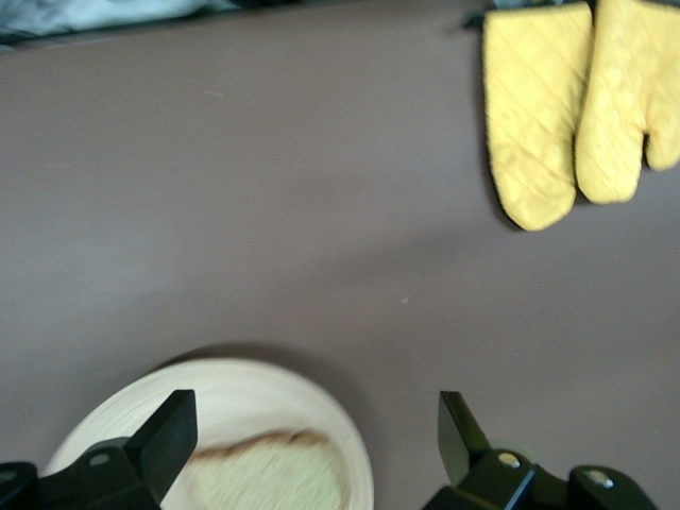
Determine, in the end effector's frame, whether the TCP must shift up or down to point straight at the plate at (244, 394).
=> down
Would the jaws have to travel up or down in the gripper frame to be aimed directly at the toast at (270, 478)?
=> down
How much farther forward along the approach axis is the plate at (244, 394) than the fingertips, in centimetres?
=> 21.7 centimetres
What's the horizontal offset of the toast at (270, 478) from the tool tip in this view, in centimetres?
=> left 6.0 centimetres
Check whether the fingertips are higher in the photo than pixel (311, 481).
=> yes
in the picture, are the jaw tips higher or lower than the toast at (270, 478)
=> higher
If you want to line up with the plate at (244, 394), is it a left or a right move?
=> left
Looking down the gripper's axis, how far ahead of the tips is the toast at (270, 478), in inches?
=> 8.3 inches
